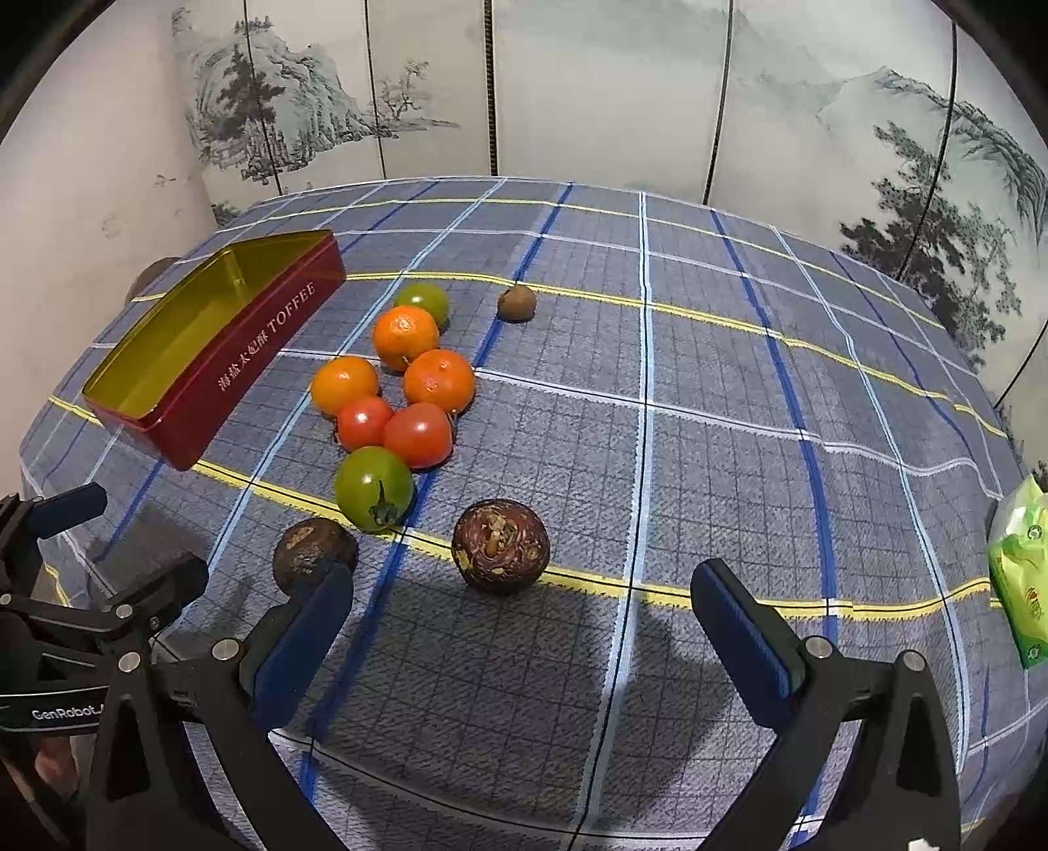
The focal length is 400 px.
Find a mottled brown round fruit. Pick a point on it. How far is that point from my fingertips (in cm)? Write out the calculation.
Where the fingertips would meet: at (523, 554), depth ≈ 12.9 cm
Mottled brown round fruit: at (500, 542), depth ≈ 14.9 cm
Ahead = object depth - fingertip depth = 14.9 - 12.9 = 2.0 cm
Right of the fingertips ≈ -0.9 cm
Down from the fingertips ≈ 0.1 cm
Total distance = √(ahead² + right² + down²) = √(2.0² + (-0.9)² + 0.1²) = 2.2 cm
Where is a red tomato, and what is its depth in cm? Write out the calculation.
Position in the image: (416, 435)
Opposite edges: (395, 413), (448, 455)
Apparent size = √((448 - 395)² + (455 - 413)²) = 68 px
True size ≈ 3.2 cm
Depth = focal length × true size / apparent size = 400 × 3.2 / 68 = 18.8 cm
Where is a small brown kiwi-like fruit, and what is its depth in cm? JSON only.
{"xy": [311, 542], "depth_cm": 14.6}
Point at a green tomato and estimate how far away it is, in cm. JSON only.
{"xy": [373, 480], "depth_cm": 15.7}
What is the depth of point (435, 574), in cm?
16.6
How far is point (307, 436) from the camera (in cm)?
21.4
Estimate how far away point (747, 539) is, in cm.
17.1
